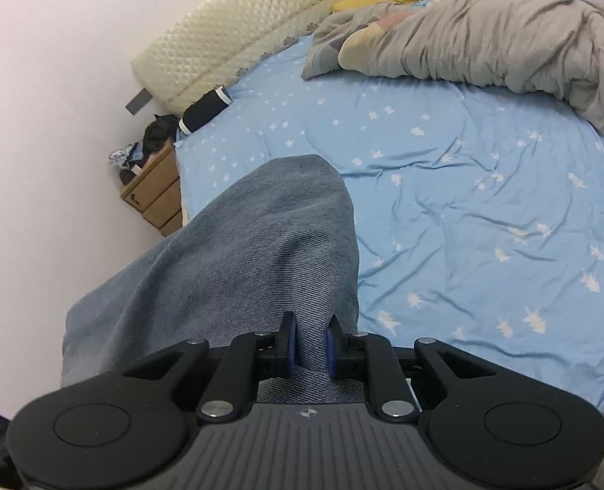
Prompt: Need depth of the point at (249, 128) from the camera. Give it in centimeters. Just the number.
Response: 104.0

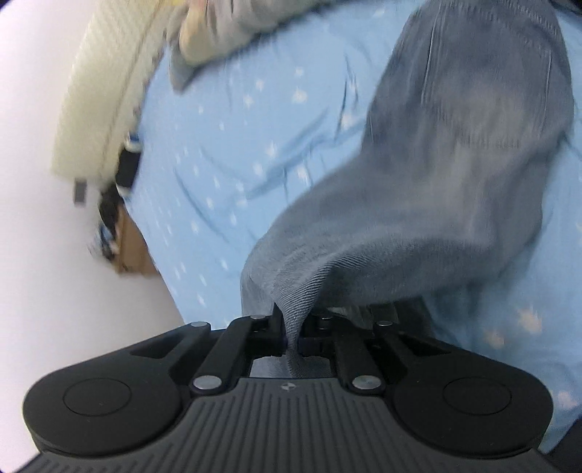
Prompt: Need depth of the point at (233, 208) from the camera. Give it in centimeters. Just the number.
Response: 53.1

